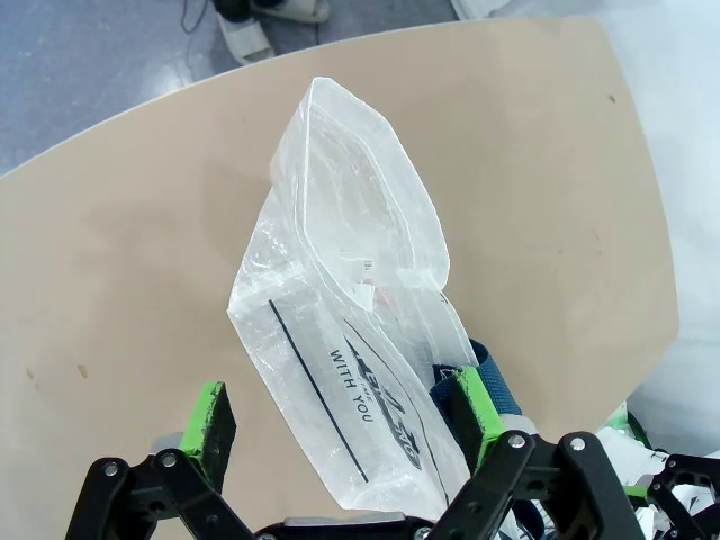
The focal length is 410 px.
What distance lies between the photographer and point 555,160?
449 millimetres

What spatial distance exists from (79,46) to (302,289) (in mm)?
1327

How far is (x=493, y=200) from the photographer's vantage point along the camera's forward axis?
0.417 m

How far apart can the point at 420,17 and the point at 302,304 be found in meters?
1.481

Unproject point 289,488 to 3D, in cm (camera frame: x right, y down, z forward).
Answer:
(-6.9, 20.8, 35.9)

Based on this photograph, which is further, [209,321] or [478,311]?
[478,311]

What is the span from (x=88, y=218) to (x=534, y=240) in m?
0.457

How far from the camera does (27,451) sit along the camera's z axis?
27.0 cm

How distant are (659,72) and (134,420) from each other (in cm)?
137.4

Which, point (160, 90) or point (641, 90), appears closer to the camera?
point (641, 90)

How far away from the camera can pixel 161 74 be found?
1082mm

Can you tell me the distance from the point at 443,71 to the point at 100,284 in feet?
1.283

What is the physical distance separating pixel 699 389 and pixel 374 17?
5.810ft

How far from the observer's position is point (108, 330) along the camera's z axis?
299 millimetres

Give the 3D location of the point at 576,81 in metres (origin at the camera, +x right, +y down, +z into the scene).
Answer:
(0.299, -0.268, 0.463)

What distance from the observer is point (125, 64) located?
1036 millimetres

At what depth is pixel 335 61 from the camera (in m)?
0.351

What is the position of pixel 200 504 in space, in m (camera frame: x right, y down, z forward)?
(-0.036, 0.051, 0.077)

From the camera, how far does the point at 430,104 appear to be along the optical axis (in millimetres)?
386

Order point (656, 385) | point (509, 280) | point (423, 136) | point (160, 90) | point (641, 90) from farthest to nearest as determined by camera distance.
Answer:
point (656, 385)
point (160, 90)
point (641, 90)
point (509, 280)
point (423, 136)

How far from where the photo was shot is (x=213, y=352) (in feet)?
1.085

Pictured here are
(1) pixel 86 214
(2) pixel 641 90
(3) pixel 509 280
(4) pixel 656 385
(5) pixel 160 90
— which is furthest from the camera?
(4) pixel 656 385

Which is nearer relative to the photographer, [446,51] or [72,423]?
[72,423]
